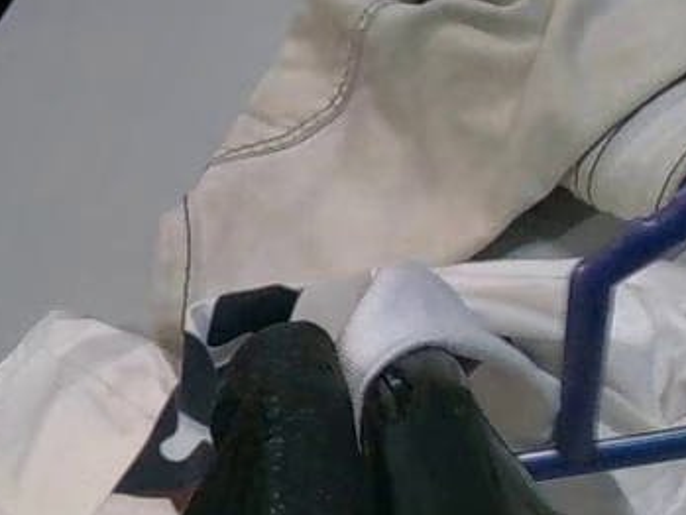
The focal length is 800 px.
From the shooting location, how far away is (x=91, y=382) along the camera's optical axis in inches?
11.37

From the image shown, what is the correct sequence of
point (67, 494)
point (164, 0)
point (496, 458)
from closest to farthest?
point (496, 458)
point (67, 494)
point (164, 0)

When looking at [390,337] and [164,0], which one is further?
[164,0]

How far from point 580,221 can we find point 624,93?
51 millimetres

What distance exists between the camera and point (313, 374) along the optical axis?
3.02 inches

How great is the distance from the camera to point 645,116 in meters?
0.255

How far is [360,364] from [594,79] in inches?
8.32

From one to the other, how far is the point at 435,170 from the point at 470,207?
2.7 centimetres

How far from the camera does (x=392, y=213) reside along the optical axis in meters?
0.324

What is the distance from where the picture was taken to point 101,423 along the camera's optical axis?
271 millimetres

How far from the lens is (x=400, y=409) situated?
0.236 ft

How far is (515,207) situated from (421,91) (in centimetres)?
6.8

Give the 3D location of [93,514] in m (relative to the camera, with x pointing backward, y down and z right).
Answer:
(-0.248, 0.082, -0.080)

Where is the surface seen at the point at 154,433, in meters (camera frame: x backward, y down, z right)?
(-0.260, 0.059, -0.063)

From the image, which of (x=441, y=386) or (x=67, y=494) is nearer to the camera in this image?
(x=441, y=386)

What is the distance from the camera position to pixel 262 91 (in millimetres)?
393

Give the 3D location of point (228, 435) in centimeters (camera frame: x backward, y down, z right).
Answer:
(-7.3, 1.7, -1.1)

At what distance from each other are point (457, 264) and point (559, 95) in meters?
0.067

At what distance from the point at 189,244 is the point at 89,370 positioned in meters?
0.061

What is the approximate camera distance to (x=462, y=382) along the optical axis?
0.257 ft

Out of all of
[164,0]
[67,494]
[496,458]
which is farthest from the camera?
[164,0]

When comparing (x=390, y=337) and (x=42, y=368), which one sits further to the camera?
(x=42, y=368)

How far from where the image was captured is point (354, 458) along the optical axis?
0.227 feet
